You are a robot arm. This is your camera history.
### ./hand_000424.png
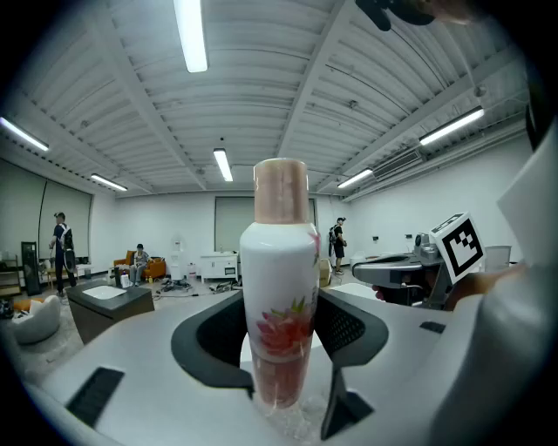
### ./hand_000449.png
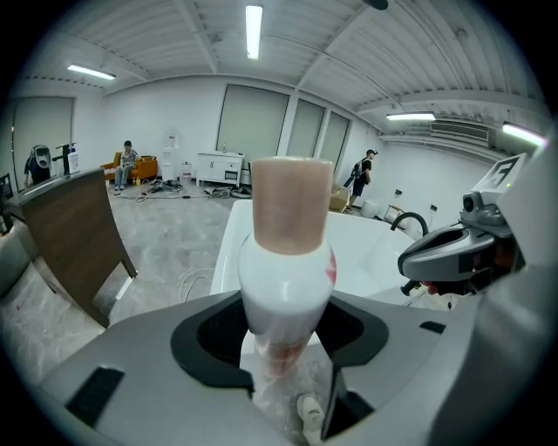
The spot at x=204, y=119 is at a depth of 242 cm.
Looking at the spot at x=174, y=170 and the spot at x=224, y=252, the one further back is the spot at x=174, y=170.
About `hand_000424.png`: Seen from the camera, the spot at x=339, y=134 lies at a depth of 192 cm.
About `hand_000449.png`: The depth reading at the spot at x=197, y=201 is 199 cm.
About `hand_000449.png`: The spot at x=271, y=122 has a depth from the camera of 282 cm.
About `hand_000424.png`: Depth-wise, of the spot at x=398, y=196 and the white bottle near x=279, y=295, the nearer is the white bottle near x=279, y=295.
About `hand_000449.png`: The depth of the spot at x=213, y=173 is 263 cm.
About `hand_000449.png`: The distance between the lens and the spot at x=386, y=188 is 328 cm.
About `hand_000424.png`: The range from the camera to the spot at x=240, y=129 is 178 cm.
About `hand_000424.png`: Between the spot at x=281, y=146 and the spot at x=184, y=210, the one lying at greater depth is the spot at x=184, y=210.
